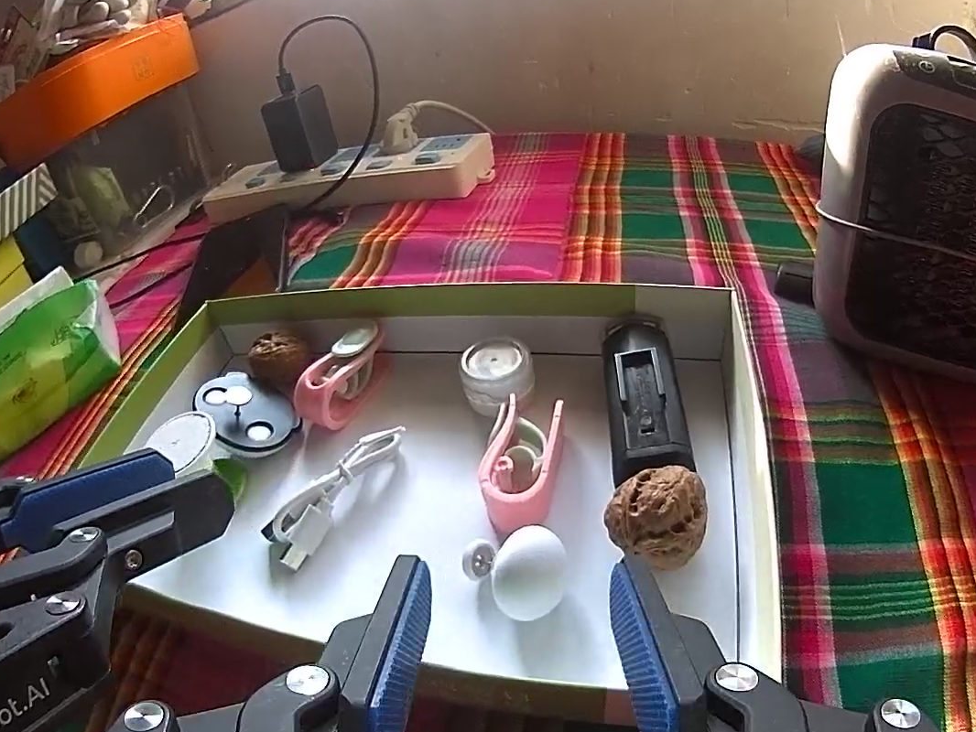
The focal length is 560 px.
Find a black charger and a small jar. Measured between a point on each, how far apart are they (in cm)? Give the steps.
Black charger: pixel (646, 398), depth ≈ 18.0 cm
Small jar: pixel (495, 370), depth ≈ 20.2 cm
Difference in the image plane ≈ 5.1 cm
Depth difference = 20.2 - 18.0 = 2.2 cm
Straight-line distance = sqrt(difference in the image plane^2 + depth difference^2) = sqrt(5.1^2 + 2.2^2) = 5.6 cm
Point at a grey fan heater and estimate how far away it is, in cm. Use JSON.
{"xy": [951, 209], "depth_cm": 14.5}
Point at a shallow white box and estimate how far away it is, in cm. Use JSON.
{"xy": [756, 457], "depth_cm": 14.3}
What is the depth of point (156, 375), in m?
0.213
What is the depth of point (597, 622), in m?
0.152
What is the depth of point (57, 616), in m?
0.068
